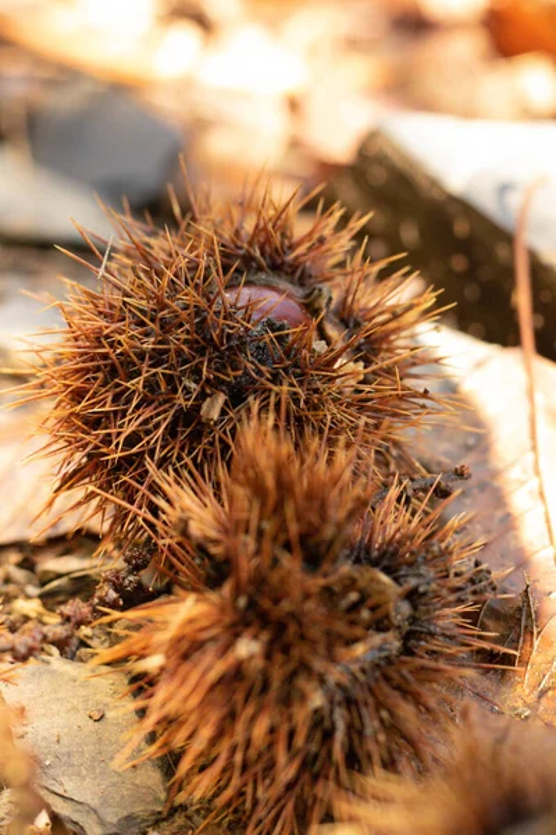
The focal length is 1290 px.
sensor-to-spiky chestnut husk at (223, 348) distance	8.4 inches.
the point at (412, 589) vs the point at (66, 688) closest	The point at (412, 589).
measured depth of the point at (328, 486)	7.4 inches.
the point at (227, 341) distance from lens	8.5 inches.
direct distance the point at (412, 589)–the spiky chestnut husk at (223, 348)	2.0 inches.
